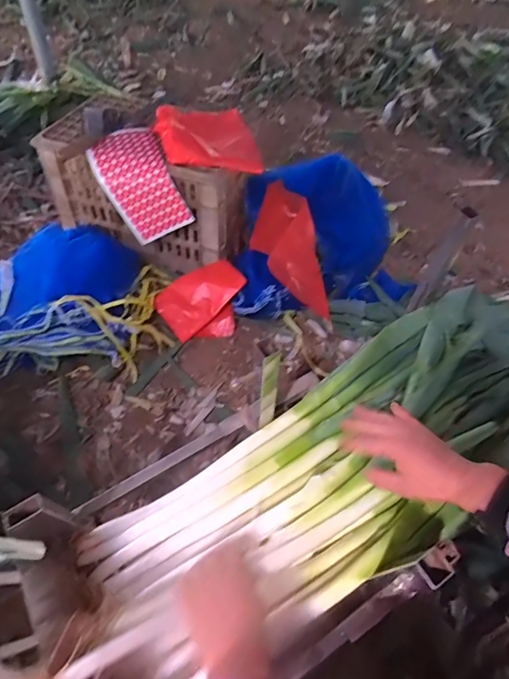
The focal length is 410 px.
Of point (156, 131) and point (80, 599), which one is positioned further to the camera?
point (156, 131)

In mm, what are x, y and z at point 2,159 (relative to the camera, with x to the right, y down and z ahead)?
(-879, -629, 1448)

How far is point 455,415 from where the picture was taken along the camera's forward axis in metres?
0.63

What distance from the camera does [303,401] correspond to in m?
0.68

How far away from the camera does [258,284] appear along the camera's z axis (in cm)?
101.7

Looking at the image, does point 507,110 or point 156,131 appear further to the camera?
point 507,110

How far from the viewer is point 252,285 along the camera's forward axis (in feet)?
3.36

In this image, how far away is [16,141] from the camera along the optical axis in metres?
1.48

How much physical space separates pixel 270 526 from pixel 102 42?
2.60 metres

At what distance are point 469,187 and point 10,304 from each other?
1606 millimetres

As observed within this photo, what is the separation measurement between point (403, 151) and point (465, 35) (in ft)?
2.54

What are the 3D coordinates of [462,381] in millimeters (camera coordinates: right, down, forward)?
(332, 66, 661)

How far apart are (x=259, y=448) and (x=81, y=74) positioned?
69.67 inches

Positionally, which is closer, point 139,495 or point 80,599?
point 80,599

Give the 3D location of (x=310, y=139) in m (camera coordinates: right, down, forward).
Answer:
(0.245, -0.865, 1.798)

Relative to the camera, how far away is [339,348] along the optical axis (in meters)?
1.02

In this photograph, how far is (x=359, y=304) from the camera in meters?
1.05

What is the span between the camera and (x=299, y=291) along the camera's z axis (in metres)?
1.00

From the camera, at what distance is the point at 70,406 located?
918 mm

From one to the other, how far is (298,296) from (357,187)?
401 millimetres

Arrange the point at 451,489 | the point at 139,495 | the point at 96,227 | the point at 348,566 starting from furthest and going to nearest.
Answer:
the point at 96,227, the point at 139,495, the point at 348,566, the point at 451,489

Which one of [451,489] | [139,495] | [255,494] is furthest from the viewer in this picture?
[139,495]

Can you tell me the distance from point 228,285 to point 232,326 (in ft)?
0.34
